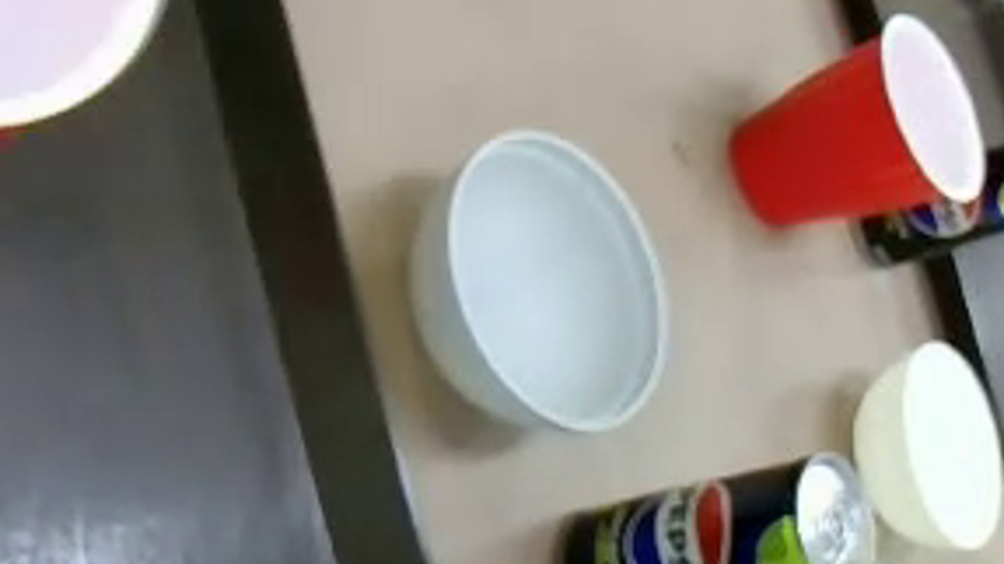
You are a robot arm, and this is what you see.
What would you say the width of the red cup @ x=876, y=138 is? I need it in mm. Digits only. 80
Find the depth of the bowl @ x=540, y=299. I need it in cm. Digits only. 51
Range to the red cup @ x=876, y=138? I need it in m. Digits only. 0.59
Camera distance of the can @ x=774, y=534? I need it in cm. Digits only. 43
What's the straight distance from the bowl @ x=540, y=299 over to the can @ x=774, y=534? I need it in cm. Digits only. 14
